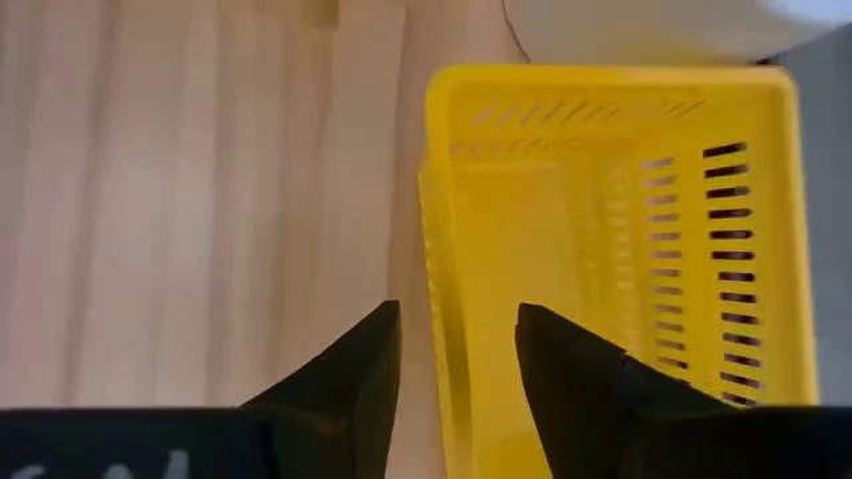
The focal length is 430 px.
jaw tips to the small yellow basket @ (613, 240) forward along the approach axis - 5.9 cm
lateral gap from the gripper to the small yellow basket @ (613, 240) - 6.1 cm to the right
